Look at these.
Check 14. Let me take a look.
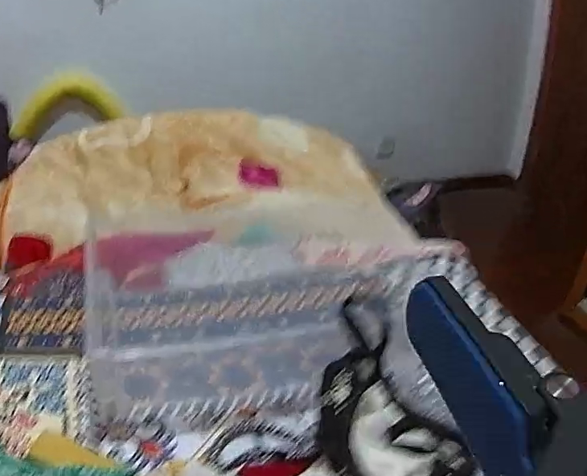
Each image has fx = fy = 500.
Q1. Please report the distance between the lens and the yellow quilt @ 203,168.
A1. 35.3 inches

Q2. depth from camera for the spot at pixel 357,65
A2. 73.0 inches

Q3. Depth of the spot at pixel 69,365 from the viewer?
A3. 13.4 inches

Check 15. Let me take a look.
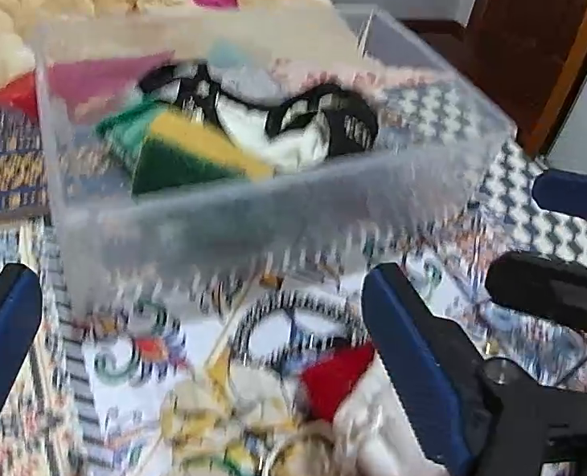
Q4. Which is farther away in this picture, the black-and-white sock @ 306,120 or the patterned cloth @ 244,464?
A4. the black-and-white sock

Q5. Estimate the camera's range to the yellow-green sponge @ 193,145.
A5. 8.4 inches

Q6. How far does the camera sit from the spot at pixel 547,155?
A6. 57.8 inches

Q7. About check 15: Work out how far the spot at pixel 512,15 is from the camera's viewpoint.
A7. 79.7 inches

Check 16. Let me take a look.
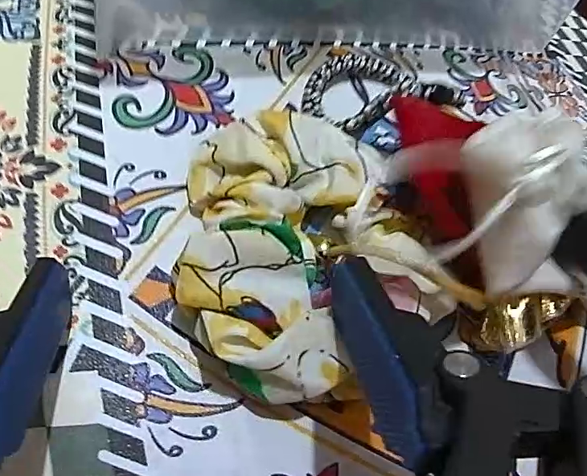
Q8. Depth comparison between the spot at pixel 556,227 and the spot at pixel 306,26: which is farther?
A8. the spot at pixel 306,26

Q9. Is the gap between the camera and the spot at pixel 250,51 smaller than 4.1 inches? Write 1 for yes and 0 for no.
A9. 0

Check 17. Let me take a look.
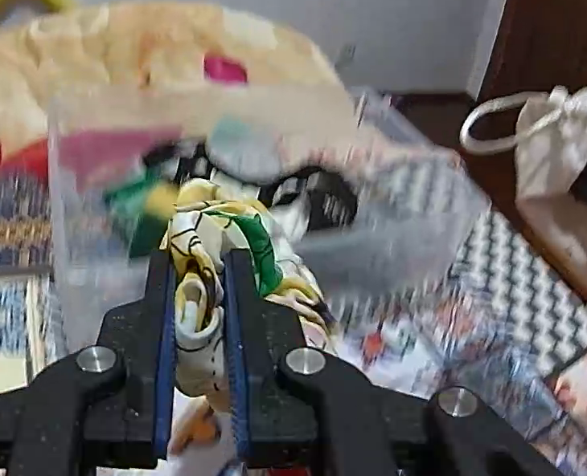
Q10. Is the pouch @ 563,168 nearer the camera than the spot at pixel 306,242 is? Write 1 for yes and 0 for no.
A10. 1

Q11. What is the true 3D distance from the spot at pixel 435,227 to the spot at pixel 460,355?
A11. 3.5 inches

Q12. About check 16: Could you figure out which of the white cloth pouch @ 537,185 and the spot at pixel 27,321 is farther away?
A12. the white cloth pouch @ 537,185

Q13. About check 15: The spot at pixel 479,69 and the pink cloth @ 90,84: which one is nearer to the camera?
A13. the pink cloth @ 90,84

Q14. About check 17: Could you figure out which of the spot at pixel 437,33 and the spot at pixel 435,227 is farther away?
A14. the spot at pixel 437,33

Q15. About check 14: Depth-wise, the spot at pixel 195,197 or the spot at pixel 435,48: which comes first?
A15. the spot at pixel 195,197

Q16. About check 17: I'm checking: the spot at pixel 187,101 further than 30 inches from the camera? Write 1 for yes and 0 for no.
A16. 0

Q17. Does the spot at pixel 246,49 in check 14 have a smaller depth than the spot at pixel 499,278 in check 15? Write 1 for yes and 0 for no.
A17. 0

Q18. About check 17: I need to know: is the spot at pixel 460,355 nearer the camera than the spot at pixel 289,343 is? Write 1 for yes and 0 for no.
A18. 0

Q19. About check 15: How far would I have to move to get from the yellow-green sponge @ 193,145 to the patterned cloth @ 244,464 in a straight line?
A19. 5.5 inches

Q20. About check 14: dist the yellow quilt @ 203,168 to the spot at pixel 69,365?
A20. 23.7 inches

